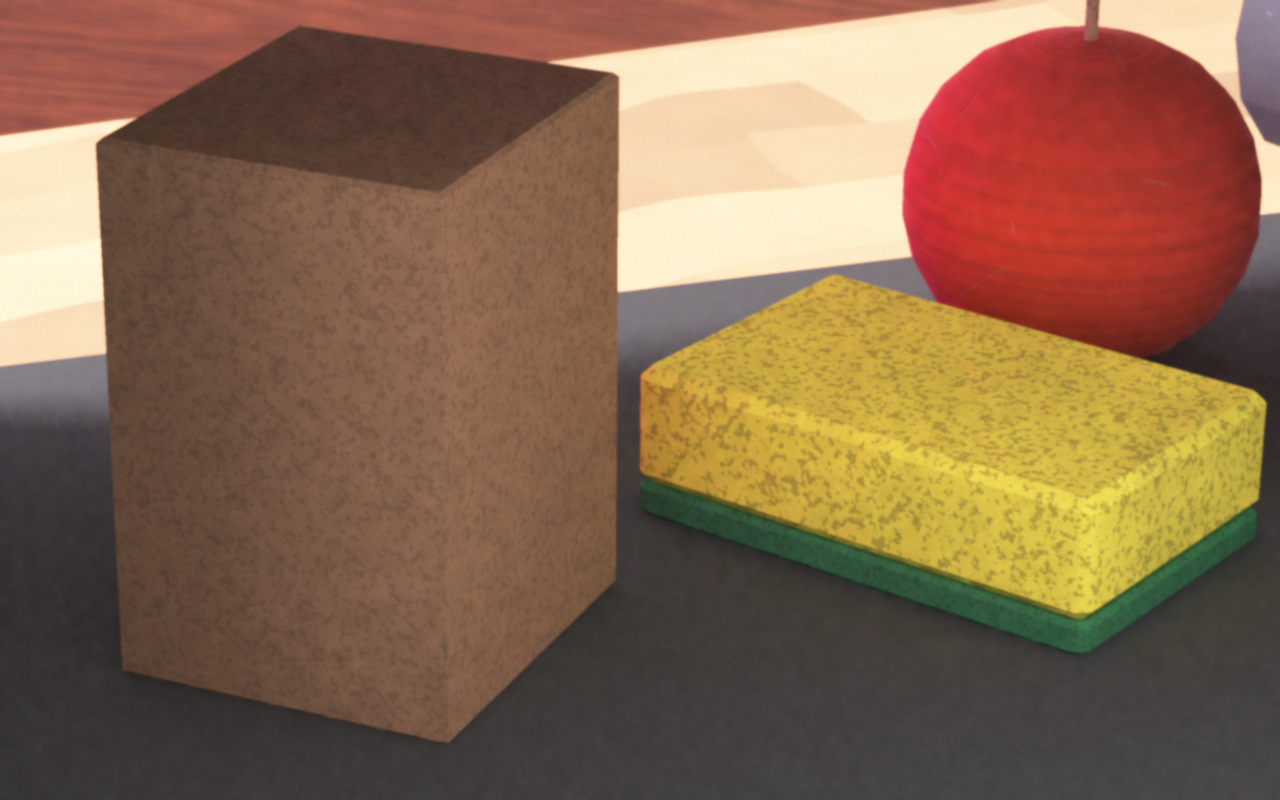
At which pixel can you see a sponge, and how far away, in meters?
(953, 459), 0.593 meters

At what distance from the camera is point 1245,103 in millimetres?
1016

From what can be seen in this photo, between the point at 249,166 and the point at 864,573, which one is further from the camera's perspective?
the point at 864,573

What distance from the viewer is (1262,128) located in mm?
1023

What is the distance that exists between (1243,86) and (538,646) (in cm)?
48.1

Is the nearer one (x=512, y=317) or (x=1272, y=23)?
(x=512, y=317)

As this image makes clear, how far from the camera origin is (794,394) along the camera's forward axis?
24.25 inches

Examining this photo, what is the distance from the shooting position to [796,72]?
1.41 meters

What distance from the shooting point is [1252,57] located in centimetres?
100.4

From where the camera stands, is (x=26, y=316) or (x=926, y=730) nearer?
(x=926, y=730)

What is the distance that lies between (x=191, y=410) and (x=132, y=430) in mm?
12

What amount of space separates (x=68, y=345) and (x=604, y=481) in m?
0.58

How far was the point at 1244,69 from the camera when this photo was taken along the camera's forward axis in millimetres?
1009

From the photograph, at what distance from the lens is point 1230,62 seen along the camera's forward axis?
4.676 feet

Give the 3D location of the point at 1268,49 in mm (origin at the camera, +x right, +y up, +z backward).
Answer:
(170, 95, -998)

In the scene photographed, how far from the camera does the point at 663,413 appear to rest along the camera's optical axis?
0.63 metres

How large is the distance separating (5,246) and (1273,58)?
0.45 meters

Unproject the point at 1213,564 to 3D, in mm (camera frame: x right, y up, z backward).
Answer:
(96, -28, -617)
